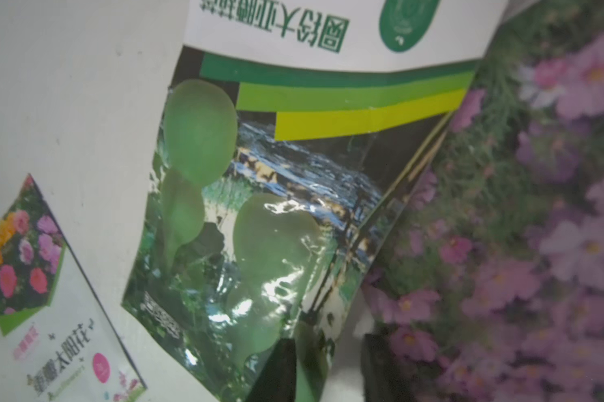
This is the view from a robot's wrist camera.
Question: Camera frame question: should the TCP go up or down to point at the green gourd seed bag located at (262,190)?
Answer: up

Question: Along the gripper's pointing direction, would the green gourd seed bag located at (262,190) lie beyond a 1.7 cm advance?
Answer: yes

Question: Quick one: gripper-relative move to the purple-flower bag located at (556,190), all three components?
Answer: 6.1 cm to the right / 5.5 cm up / 0.2 cm forward

Question: Relative to the gripper, is the green gourd seed bag located at (262,190) on the left?
Answer: yes

